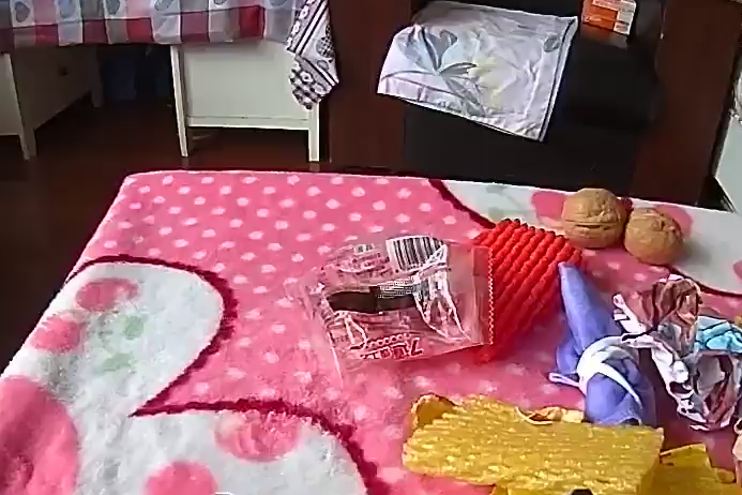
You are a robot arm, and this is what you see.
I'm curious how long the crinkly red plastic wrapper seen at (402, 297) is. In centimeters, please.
8.0 cm
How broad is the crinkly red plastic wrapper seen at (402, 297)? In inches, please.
2.2 in
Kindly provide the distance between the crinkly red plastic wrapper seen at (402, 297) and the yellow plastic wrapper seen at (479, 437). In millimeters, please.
93 mm
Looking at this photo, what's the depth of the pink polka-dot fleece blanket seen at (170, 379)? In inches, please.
11.1 in
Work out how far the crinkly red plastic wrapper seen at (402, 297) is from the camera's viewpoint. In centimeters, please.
29.0 cm
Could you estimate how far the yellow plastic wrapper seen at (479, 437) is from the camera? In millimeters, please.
216 mm
